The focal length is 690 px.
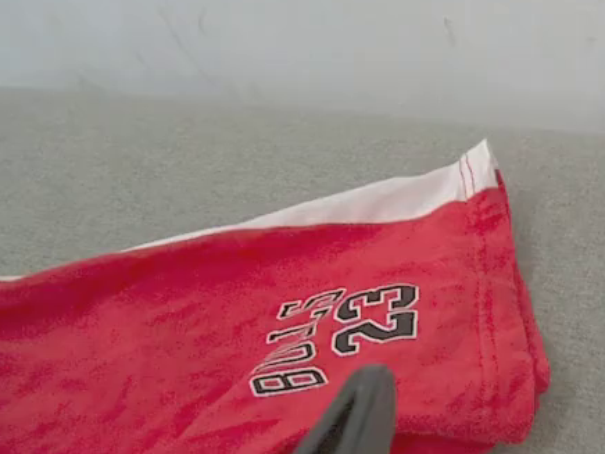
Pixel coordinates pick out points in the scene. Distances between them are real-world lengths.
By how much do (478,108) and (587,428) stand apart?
0.375m

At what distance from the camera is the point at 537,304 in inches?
10.44

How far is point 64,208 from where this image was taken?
1.386 ft

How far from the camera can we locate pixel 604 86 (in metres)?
0.470

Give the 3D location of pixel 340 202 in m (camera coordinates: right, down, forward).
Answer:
(0.017, -0.011, 0.318)

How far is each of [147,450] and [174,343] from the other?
5.0 cm

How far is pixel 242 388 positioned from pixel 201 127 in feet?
0.836

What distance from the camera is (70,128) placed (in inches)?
20.51

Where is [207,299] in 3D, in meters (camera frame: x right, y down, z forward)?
(-0.037, 0.031, 0.309)

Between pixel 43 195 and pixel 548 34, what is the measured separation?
1.080 feet

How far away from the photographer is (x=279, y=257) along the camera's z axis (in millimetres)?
312

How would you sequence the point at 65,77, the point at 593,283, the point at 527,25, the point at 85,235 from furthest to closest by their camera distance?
the point at 65,77
the point at 527,25
the point at 85,235
the point at 593,283

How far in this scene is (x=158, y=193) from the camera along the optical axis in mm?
411

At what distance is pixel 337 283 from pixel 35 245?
179 millimetres

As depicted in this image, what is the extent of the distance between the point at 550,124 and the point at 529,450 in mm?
358

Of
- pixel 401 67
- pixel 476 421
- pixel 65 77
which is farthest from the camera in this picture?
pixel 65 77

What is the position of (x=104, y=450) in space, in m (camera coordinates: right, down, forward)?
(-0.067, 0.079, 0.265)

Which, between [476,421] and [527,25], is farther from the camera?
[527,25]

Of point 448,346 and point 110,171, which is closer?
point 448,346

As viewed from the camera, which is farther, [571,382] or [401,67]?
[401,67]

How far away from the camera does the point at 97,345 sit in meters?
0.305

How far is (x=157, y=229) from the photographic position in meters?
0.381

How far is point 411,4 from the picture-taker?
52.1cm
